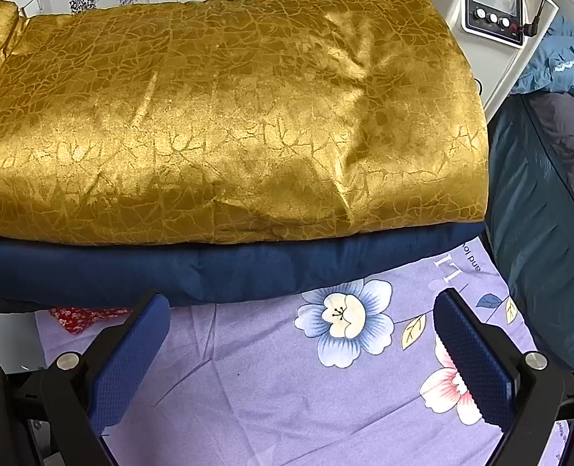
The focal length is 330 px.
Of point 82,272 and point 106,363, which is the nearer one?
point 106,363

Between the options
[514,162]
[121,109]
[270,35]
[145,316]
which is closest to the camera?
[145,316]

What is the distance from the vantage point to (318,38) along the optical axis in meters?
0.246

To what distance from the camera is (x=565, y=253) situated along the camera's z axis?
0.760 metres

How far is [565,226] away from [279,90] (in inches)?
40.86

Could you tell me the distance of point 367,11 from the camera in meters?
0.273

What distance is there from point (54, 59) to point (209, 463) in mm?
492

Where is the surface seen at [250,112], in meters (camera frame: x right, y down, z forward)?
(-0.025, -0.080, 0.208)

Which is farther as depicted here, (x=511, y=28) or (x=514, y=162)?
(x=514, y=162)

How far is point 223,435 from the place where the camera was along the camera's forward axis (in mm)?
374

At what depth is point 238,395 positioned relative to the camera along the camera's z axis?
40.3cm

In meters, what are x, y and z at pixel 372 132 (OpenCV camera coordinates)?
(0.066, -0.077, 0.241)

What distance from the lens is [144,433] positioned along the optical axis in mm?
361

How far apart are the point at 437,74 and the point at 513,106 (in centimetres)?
101.7

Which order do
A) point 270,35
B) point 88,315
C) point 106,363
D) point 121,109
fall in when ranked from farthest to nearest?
point 88,315 > point 270,35 > point 121,109 > point 106,363

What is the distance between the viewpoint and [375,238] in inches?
10.83

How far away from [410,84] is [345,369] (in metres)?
0.370

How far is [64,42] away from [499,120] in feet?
4.307

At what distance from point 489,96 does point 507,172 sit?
0.369 metres

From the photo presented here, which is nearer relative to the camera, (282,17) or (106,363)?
(106,363)

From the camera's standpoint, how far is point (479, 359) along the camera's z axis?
76mm

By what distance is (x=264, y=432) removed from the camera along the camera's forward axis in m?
0.383

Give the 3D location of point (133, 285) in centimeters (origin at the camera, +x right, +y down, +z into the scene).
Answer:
(-12.4, 4.5, 24.4)
